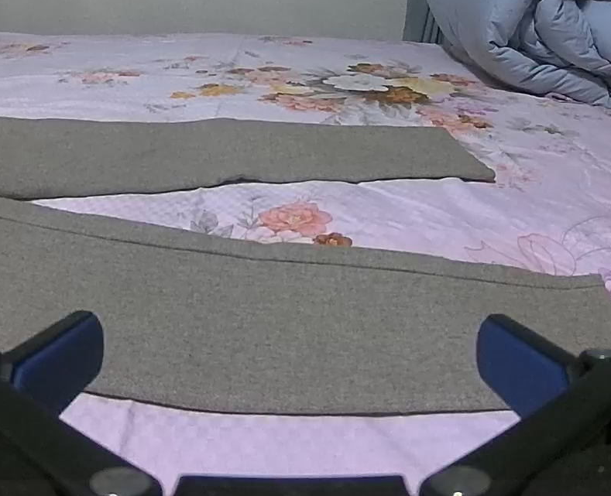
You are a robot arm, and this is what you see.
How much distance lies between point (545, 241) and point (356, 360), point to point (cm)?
22.9 cm

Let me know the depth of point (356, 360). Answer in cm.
31.5 cm

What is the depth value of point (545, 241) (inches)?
17.8 in

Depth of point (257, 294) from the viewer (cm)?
36.7 cm

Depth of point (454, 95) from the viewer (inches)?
36.0 in

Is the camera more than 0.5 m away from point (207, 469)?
no

